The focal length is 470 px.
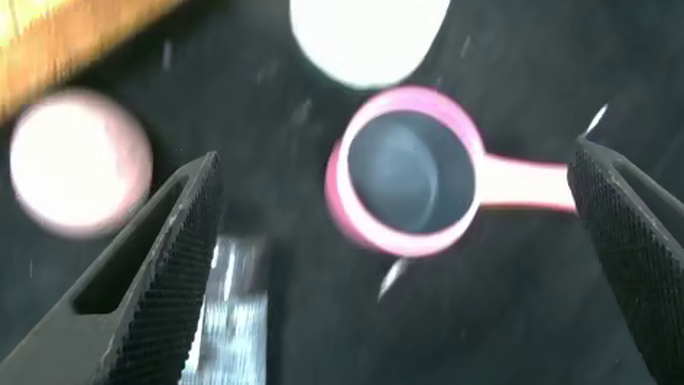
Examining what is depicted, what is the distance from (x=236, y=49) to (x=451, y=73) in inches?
6.00

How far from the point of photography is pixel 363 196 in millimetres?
308

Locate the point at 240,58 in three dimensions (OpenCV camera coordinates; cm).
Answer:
(-6.5, -8.6, 30.1)

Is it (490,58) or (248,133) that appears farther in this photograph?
(490,58)

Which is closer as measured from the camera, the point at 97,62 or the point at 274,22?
the point at 97,62

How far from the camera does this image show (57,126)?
22.9cm

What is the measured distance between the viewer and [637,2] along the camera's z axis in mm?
386

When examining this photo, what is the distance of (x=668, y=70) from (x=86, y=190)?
0.445 meters

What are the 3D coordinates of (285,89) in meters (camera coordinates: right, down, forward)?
(-0.037, -0.068, 0.306)

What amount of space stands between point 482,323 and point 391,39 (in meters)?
0.206

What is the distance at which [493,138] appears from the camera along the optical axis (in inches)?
13.27

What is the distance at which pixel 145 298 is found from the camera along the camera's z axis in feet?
0.259

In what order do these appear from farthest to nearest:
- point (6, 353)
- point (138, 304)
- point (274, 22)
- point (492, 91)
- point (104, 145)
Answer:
point (492, 91), point (274, 22), point (6, 353), point (104, 145), point (138, 304)

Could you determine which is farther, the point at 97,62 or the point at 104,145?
the point at 97,62

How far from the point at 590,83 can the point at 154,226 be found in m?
0.371

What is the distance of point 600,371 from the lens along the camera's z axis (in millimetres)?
332

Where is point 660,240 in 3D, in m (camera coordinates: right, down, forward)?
(0.058, 0.009, 0.083)

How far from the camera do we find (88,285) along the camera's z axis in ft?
0.266

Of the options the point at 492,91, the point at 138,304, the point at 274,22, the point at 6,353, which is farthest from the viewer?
the point at 492,91

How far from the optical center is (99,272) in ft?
0.273

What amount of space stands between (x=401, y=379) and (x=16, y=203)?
0.247 metres

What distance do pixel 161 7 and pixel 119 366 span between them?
276 millimetres

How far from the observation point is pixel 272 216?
0.293m
